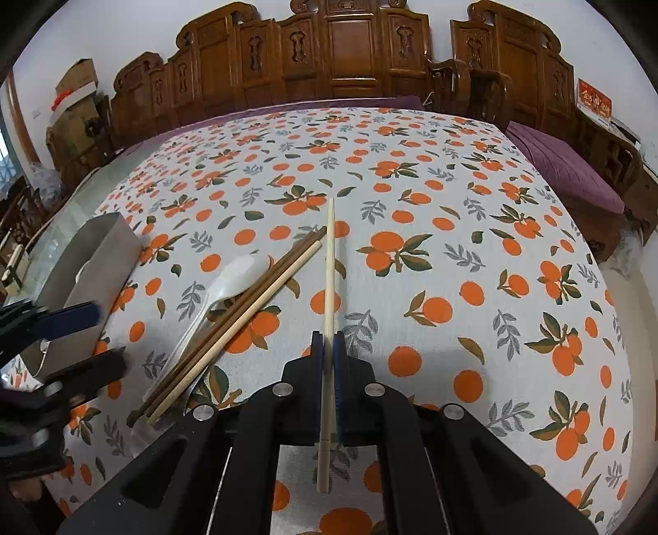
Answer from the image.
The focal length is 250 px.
Could you check if the spot at (x=444, y=478) is closer to the camera than 0.1 m? Write 1 for yes and 0 for no.
1
In this picture, how far from the camera is the spot at (x=128, y=373)?
Somewhere near 0.151 m.
Estimate, in the real 3D scene, the distance from the spot at (x=444, y=478) to the spot at (x=375, y=222).
Just about 0.204 m.
Give the 3D distance separating the spot at (x=192, y=276) and the spot at (x=128, y=373).
It's about 0.106 m.
So how far away from us is the spot at (x=375, y=222) in this picture?
Somewhere near 0.223 m.
